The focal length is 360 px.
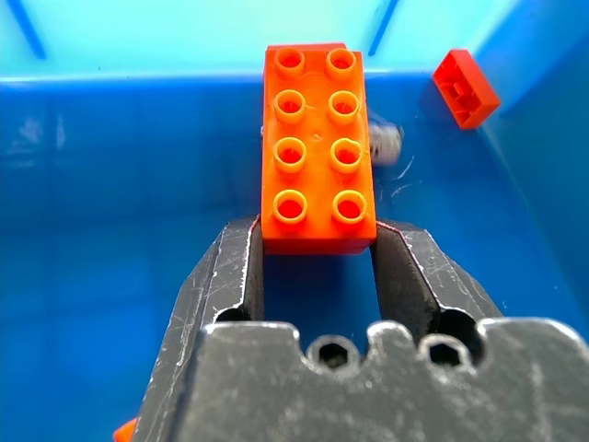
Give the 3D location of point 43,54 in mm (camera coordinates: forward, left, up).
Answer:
(117, 80, 54)

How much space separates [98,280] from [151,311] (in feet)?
0.061

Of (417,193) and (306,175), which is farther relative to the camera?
(417,193)

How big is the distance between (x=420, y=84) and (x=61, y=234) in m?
0.149

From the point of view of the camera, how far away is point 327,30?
130 millimetres

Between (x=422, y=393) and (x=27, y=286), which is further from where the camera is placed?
(x=27, y=286)

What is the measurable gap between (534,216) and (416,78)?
2.93 inches

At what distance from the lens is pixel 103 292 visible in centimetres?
10.4

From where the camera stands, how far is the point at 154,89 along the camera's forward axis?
0.132m

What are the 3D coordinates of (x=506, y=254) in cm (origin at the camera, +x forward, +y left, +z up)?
(13.1, -7.8, -1.3)

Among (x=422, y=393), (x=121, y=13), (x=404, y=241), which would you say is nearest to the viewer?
(x=422, y=393)

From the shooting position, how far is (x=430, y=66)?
0.520 feet

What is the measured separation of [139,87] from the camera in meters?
0.131

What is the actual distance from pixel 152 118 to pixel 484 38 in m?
0.137

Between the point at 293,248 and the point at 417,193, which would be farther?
the point at 417,193

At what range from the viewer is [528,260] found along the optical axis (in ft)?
0.431

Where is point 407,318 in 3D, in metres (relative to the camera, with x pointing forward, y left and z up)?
(0.074, -0.024, -0.020)

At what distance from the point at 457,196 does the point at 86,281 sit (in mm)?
130

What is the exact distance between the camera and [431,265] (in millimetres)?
72

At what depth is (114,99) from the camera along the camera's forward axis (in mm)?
128

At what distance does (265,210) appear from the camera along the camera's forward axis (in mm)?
90

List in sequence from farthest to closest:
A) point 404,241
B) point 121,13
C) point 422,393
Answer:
1. point 121,13
2. point 404,241
3. point 422,393
